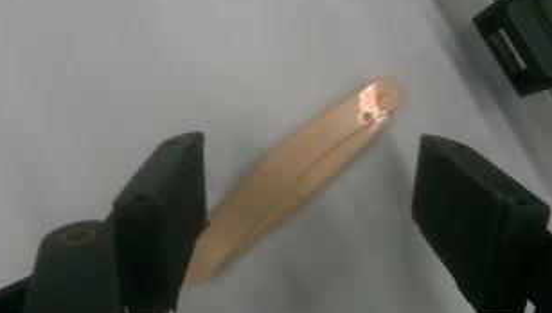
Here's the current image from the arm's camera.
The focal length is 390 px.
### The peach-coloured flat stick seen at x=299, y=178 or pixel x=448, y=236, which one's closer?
Pixel x=448, y=236.

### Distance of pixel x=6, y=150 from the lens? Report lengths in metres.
0.119m.

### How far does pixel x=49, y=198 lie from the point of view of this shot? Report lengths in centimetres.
11.8cm.

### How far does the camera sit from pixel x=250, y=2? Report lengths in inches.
4.6in.

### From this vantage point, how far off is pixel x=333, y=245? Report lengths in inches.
4.6in.

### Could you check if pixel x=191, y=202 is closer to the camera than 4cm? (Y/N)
N.

